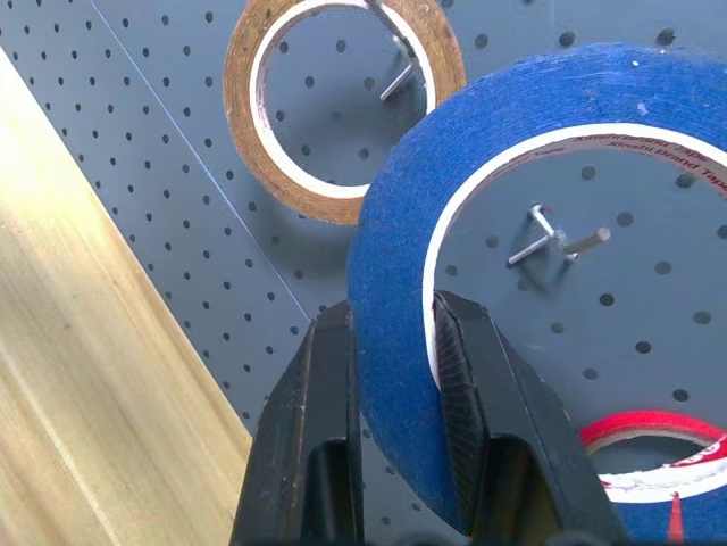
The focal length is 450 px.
lens-to-spot at (514, 387) distance: 68 millimeters
the spot at (559, 287) depth from viewpoint: 192 millimeters
the spot at (273, 402) z distance from camera: 70 millimeters
lens-to-spot at (462, 135) distance: 96 millimeters
camera range to the spot at (332, 419): 65 millimeters
the spot at (506, 157) / the spot at (462, 135) distance: 10 millimeters
